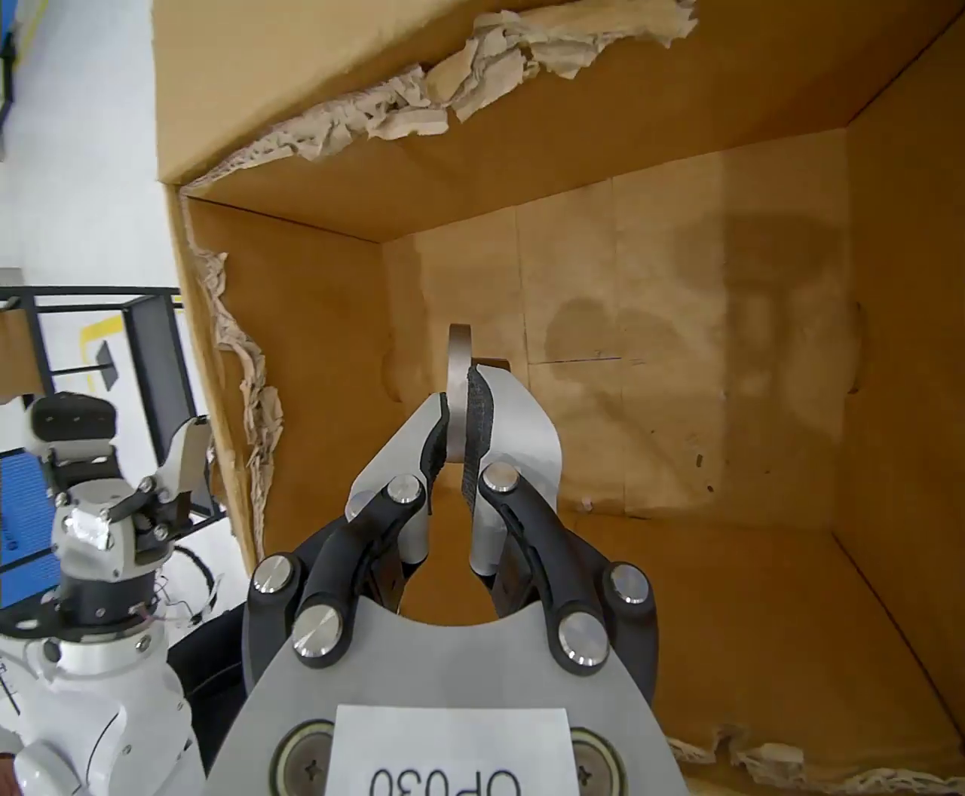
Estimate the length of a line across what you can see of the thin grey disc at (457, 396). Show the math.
Actual size ≈ 4.8 cm
Opposite edges: (455, 462), (460, 324)
Apparent size = √((460 - 455)² + (462 - 324)²) = 138 px
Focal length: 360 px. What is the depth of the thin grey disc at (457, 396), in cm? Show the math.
Distance from the camera = focal length · actual size / apparent size = 360 · 4.8 / 138 = 12.5 cm
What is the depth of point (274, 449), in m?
0.21
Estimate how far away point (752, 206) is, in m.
0.18
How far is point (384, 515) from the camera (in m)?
0.08
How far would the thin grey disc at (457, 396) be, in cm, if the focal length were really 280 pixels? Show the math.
Distance from the camera = focal length · actual size / apparent size = 280 · 4.8 / 138 = 9.7 cm
